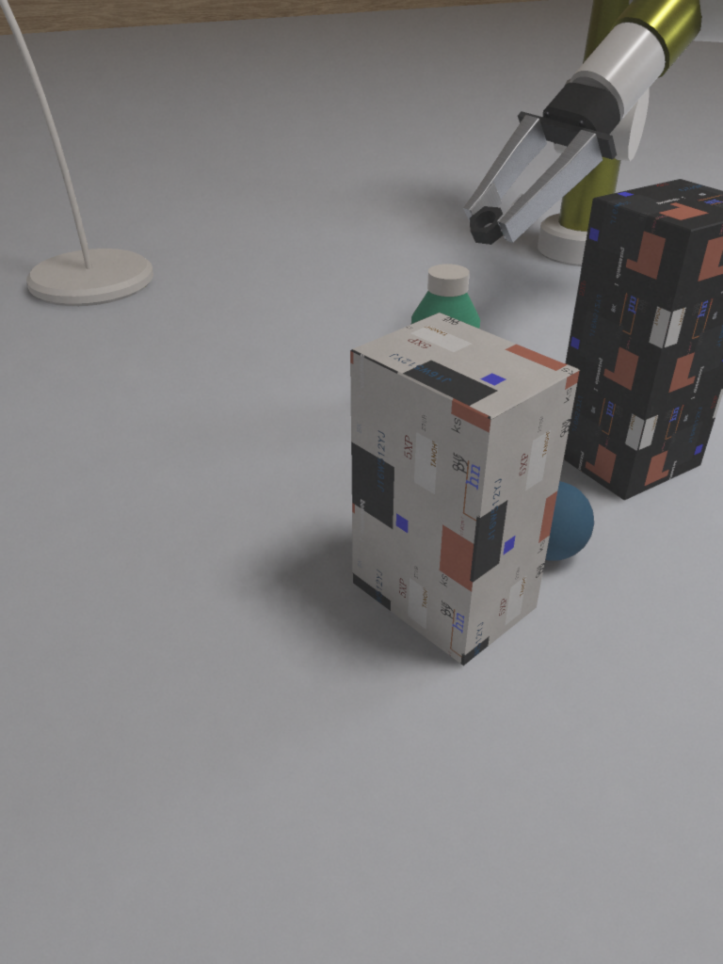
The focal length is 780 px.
how far away is point <345, 743> from the camera in this shot
Give it in cm. Leave out the unit.
38.7
Check the photo: how much farther is the nut at pixel <483, 219> than the box at pixel <455, 477> (cm)? Leave out the unit.
26.1
Determine whether point <622, 406> or point <687, 60> is closer to the camera.
point <622, 406>
